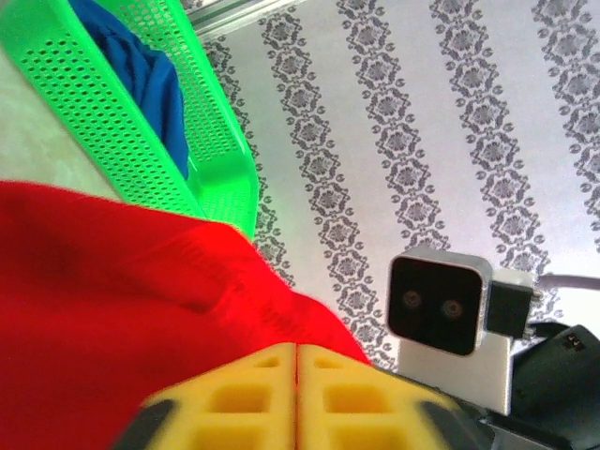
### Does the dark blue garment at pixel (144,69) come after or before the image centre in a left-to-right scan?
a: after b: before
b

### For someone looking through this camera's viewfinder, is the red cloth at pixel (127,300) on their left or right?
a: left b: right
a

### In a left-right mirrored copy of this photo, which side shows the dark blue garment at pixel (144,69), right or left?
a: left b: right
b

